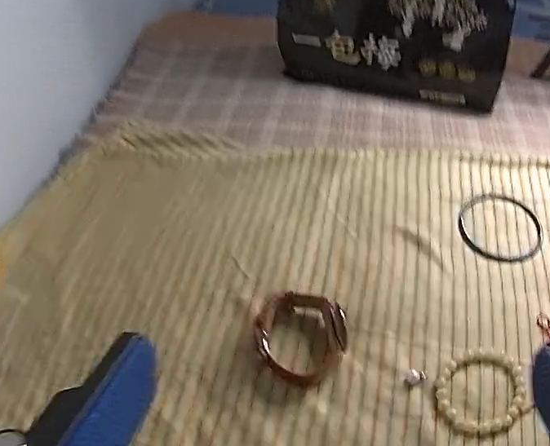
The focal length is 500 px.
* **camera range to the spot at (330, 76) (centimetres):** 51
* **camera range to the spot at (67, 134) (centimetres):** 48
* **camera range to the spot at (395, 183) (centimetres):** 41
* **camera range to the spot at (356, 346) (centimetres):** 32
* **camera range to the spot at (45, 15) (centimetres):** 40
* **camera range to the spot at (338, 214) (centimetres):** 39
